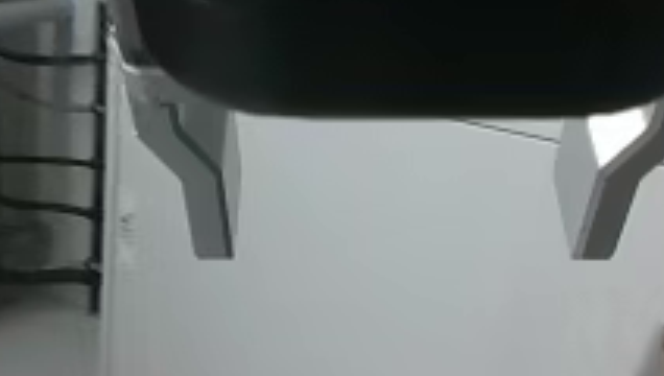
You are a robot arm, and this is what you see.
**Can you tell how far pixel [39, 374] is from the camera?**
6.1 ft.

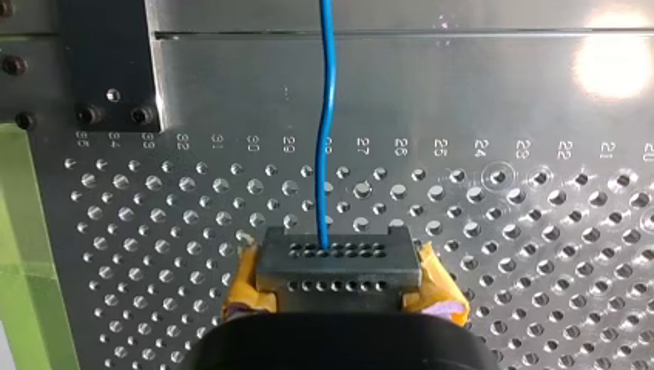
**Can you tell how far pixel [514, 74] is from the camera?**
0.7 ft.

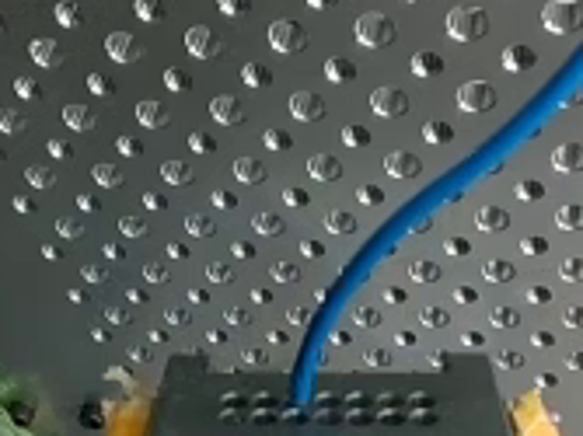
**Can you tell how far pixel [371, 287] is from the camera?**
1.0 ft.

